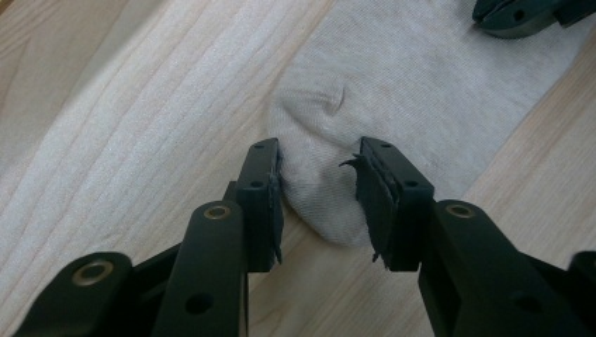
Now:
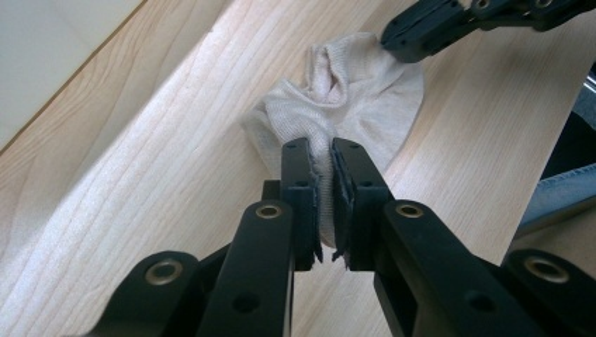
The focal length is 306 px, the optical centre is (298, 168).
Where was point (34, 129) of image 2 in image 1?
[25, 0]
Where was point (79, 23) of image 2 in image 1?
out of view
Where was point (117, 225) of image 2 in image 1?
[137, 153]
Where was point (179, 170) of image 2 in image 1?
[230, 81]
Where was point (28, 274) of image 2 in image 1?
[16, 208]
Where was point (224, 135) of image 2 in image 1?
[300, 34]
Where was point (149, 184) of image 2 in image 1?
[186, 98]
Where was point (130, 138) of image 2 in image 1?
[161, 26]
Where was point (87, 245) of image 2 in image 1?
[96, 176]
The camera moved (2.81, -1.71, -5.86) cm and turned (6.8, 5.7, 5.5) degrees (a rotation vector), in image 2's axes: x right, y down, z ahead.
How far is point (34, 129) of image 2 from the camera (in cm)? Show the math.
Match in image 1: (25, 0)
Lens distortion: small
Corrected for the turn = (25, 0) rotated by (-6.8, -5.7, -5.5) degrees = (-32, 59)
Shift in y = 59 - 129 = -70 px
Pixels from centre = 59 - 168 = -109 px
Depth = (focal length × move down - pixels from centre × move ahead) / shift = (306 × (-1.71) - (-109) × (-5.86)) / (-70) = (-523.26 - 638.74) / (-70) = -1162 / (-70) = 16.6 cm
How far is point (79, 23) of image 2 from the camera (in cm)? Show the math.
Match in image 1: out of view, so can't triangulate
Estimated depth ≈ 15.2 cm
